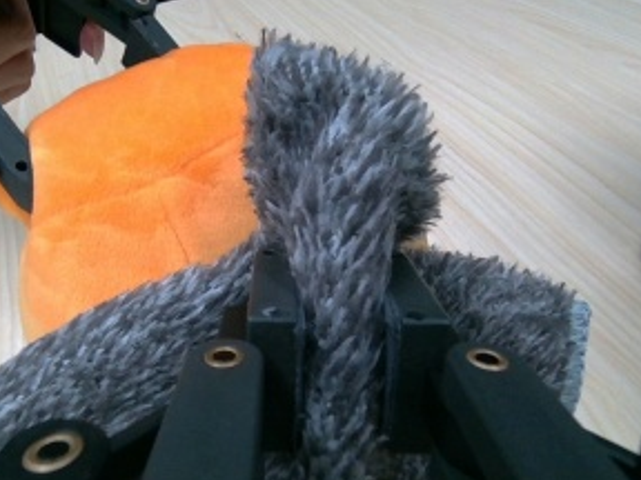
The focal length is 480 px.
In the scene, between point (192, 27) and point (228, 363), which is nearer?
point (228, 363)

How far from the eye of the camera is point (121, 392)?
0.083 metres

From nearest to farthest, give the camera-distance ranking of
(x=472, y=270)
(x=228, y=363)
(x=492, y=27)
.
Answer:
(x=228, y=363) < (x=472, y=270) < (x=492, y=27)

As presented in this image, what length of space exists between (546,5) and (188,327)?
482mm

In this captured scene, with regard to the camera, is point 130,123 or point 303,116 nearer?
point 303,116

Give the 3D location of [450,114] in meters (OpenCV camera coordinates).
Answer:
(0.086, -0.084, 0.332)

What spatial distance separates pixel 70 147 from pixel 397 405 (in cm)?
9.9

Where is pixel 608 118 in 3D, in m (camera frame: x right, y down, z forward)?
(0.183, -0.078, 0.326)

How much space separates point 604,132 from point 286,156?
30.2 cm

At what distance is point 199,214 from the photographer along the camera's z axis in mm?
102

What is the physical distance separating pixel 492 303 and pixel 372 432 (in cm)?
3.7

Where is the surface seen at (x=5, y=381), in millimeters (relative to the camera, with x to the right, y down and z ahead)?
(-54, 24, 78)

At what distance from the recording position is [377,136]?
0.080 m

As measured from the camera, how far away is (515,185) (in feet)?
0.926

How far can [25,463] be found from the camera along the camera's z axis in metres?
0.048

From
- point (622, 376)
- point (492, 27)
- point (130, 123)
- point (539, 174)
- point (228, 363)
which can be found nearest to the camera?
point (228, 363)

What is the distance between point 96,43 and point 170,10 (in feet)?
1.026

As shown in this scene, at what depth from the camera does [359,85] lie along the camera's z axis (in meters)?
0.081

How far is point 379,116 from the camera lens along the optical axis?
0.263 ft

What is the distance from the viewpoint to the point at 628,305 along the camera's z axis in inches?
8.93

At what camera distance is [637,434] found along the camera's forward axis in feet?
0.615

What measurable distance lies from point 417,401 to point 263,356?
0.025m

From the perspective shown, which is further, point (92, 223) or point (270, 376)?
point (92, 223)
